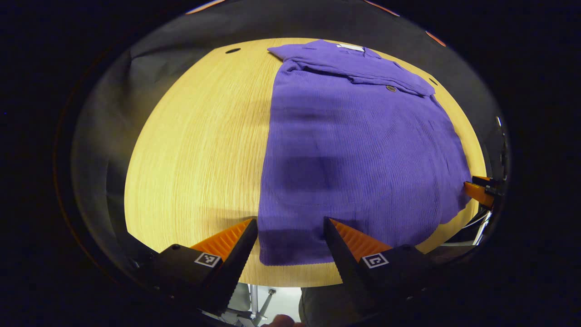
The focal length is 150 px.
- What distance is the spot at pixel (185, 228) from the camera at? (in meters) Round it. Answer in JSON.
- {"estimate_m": 0.15}
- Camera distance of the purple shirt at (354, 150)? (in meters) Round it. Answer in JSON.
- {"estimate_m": 0.17}
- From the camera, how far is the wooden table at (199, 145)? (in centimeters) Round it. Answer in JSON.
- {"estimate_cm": 18}
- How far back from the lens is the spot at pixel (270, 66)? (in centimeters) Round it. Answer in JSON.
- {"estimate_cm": 26}
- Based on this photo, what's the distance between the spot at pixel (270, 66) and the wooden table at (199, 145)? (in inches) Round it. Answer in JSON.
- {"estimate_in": 10}
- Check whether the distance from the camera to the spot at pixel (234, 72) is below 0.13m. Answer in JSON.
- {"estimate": false}
